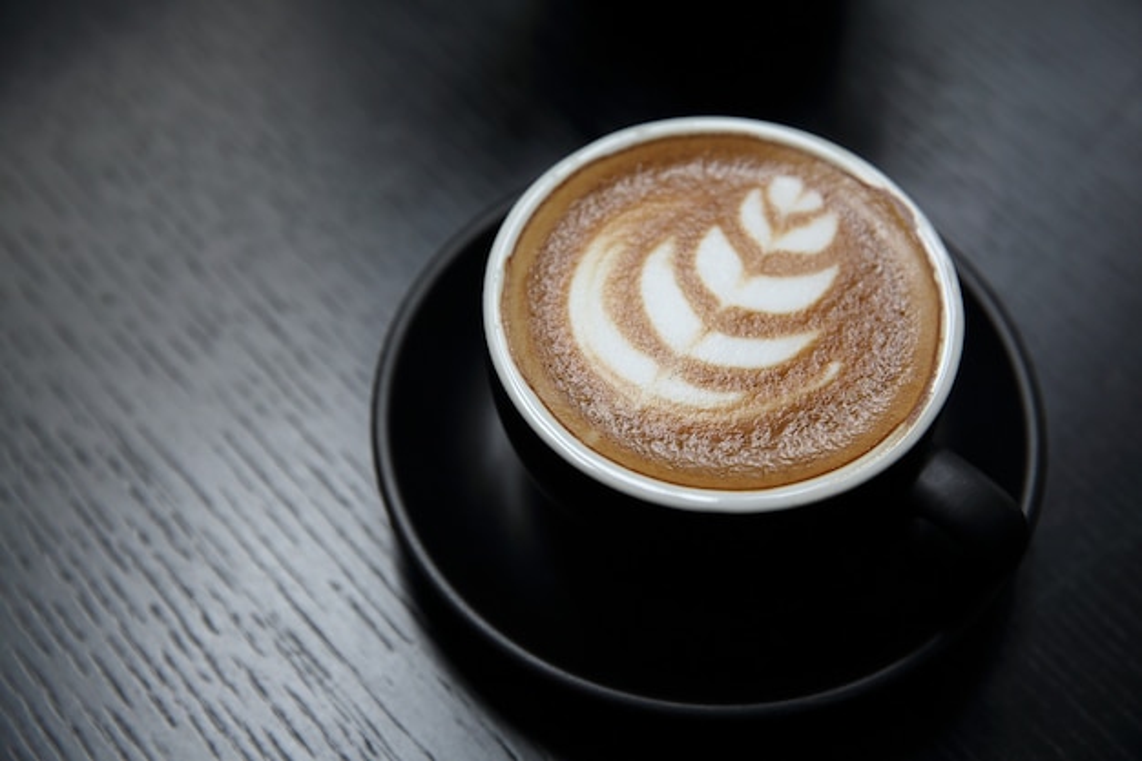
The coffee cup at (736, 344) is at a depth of 33.8 cm.
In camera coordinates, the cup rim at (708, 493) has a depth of 31.4 cm.
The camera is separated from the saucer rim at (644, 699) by 31.9 cm.
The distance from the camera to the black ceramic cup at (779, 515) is 31.3 cm.
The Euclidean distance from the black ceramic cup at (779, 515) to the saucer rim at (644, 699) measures 4.6 cm.
